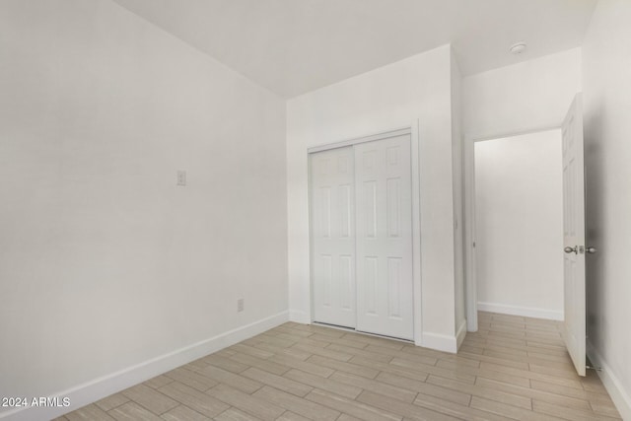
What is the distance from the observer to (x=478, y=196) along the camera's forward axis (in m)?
4.18

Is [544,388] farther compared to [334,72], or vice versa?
[334,72]

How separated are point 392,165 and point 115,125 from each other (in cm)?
238

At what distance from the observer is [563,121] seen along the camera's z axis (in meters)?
2.77

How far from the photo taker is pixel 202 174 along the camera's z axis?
2791 mm

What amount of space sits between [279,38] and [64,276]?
2.38 m

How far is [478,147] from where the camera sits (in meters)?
4.17

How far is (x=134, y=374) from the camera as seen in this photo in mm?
2217

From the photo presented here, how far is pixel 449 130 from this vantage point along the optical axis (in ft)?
9.04

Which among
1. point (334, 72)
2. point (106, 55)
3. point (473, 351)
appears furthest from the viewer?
point (334, 72)

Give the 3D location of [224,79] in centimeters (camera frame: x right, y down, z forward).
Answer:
(-90, -129, 304)

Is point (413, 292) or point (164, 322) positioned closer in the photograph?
point (164, 322)

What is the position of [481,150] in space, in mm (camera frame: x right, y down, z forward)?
(2239, -810, 4160)

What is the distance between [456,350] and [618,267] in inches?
52.5

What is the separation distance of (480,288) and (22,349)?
451 cm

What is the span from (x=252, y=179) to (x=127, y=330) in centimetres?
175

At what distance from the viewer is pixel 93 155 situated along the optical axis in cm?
207

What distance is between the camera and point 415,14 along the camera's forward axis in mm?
2354

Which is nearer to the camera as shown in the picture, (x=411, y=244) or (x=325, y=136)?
(x=411, y=244)

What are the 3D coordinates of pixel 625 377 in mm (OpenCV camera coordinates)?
(1788, 961, 1780)

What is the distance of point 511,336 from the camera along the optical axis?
10.1ft

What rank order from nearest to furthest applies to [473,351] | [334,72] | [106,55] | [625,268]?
[625,268] → [106,55] → [473,351] → [334,72]

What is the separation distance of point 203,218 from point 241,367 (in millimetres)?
1297
